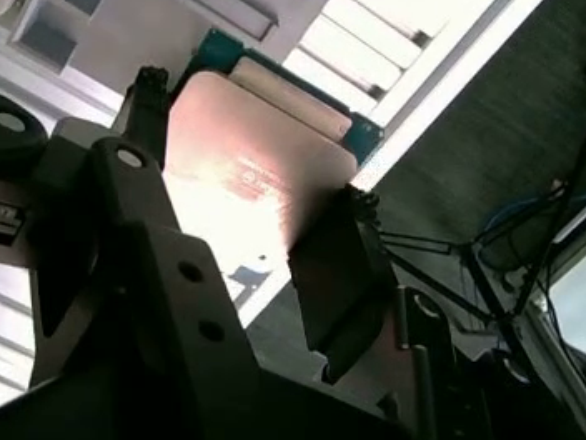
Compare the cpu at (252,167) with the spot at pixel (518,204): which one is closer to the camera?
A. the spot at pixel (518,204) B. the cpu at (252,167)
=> B. the cpu at (252,167)
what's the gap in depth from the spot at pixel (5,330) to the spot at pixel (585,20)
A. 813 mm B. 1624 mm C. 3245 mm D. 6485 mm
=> A. 813 mm
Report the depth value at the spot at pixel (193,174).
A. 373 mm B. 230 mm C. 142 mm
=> C. 142 mm
